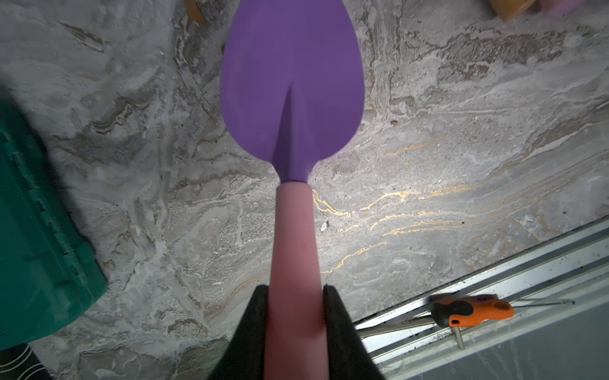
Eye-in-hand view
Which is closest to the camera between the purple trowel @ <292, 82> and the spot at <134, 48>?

the purple trowel @ <292, 82>

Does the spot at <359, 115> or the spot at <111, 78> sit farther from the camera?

the spot at <111, 78>

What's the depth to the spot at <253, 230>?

approx. 0.252 m

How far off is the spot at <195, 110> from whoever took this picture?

approx. 0.234 m

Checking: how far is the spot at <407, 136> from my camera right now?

approx. 0.229 m

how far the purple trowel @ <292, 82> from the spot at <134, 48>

approx. 0.227 m

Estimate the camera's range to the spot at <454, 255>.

approx. 0.247 m

